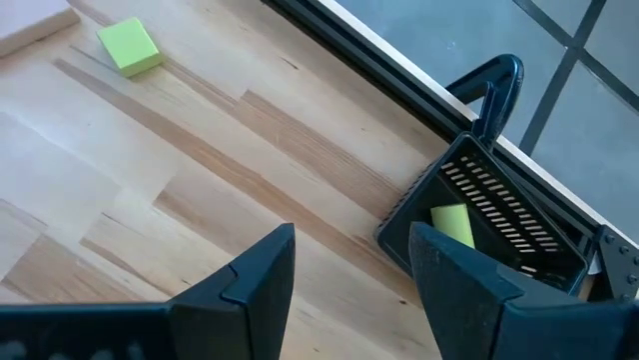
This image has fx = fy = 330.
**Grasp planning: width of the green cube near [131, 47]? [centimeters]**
That'd be about 3.0 centimeters.

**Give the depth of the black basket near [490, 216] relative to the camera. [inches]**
Looks like 11.3 inches.

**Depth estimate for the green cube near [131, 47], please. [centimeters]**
About 22.8 centimeters from the camera.

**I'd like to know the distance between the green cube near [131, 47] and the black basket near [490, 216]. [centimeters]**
roughly 31.8 centimeters

